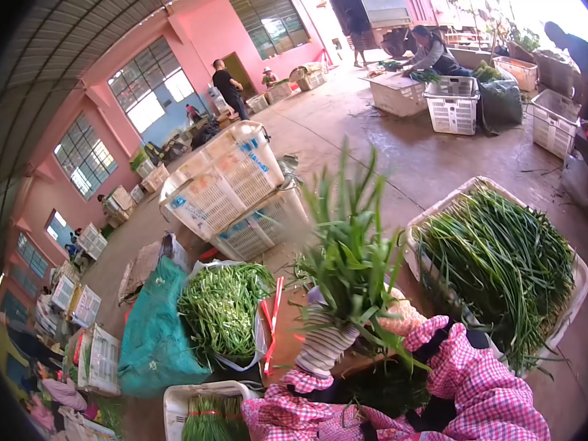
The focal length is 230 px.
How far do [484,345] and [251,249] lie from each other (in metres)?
1.371

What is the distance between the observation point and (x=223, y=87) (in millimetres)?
3435

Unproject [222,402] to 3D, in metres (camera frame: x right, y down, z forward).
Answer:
(-0.321, 0.778, 0.700)

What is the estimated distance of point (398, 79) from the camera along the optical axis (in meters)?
1.865

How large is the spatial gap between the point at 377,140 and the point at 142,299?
2226mm

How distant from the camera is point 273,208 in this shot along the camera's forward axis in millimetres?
1332

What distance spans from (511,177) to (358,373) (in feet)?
4.906

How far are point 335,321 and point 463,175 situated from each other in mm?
1482

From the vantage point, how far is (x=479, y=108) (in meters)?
1.190

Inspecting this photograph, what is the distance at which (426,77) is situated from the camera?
1.615 metres

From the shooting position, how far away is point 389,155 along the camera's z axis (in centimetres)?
172.9

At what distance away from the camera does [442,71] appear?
1.695 m

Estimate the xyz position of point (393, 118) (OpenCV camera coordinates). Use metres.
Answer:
(1.087, -1.128, 2.137)

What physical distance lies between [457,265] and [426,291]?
13.9cm

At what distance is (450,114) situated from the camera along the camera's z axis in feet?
4.470

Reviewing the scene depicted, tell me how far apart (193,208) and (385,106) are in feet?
7.930

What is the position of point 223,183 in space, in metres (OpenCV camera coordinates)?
(-0.364, -0.187, 1.117)

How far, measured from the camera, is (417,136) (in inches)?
68.53
